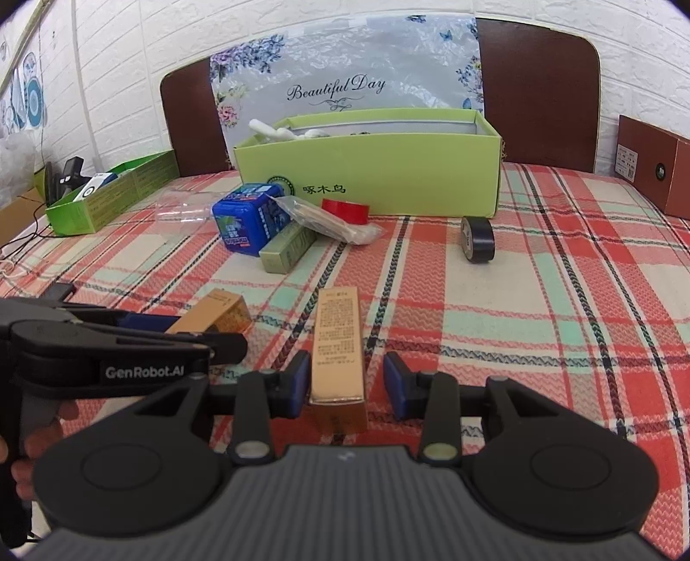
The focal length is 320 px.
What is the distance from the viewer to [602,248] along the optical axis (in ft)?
0.781

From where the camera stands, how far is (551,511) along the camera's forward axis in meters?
0.034

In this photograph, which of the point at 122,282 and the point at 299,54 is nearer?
the point at 122,282

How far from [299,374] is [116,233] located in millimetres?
483

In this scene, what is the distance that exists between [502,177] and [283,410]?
41.0 centimetres

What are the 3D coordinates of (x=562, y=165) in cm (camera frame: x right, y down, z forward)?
(36.0, -18.7, 41.7)

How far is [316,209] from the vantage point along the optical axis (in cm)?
26.8

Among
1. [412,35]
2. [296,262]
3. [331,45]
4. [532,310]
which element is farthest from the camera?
[331,45]

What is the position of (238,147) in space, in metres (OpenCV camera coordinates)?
(-0.117, -0.145, 0.320)

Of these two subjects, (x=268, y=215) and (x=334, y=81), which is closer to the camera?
(x=268, y=215)

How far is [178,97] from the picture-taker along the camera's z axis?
536 mm

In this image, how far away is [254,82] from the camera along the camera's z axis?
0.481m

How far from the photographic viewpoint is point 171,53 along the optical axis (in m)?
0.491

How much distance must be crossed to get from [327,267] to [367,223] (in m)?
0.073

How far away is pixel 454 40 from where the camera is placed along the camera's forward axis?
364 mm

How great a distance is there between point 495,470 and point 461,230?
0.243 m

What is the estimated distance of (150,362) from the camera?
0.335ft

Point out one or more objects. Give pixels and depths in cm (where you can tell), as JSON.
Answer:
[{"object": "red strip", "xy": [345, 210], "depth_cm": 28.9}, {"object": "gold carton", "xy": [339, 345], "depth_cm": 13.6}, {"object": "brown box", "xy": [651, 168]}]
